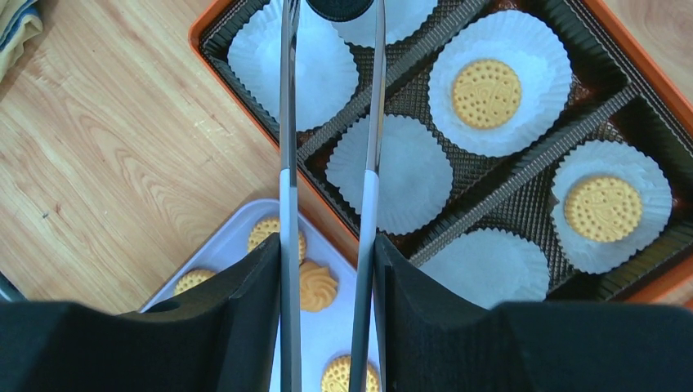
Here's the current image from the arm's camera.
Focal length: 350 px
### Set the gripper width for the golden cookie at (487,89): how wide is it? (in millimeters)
47 millimeters wide.

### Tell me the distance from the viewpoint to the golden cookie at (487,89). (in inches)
Approximately 9.7 inches.

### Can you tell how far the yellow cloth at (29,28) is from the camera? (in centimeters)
28.5 centimeters.

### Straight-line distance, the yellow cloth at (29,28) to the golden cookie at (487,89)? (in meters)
Estimated: 0.365 meters.

